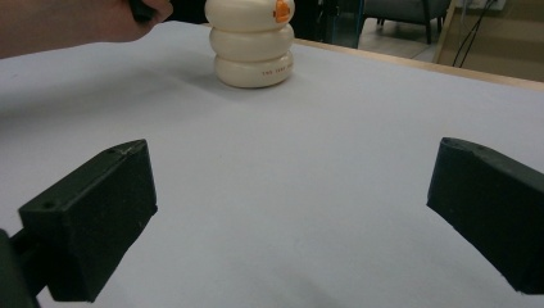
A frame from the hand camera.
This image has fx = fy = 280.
The z-distance from the camera to the spot at x=481, y=181 is 7 cm.
Looking through the camera, the pot near x=253, y=44 is about 31 cm away.
Relative to the camera, the spot at x=495, y=90 sits at a depth of 32 cm.
The straight-line distance between the pot near x=253, y=44 and the spot at x=137, y=149 is 26 cm.
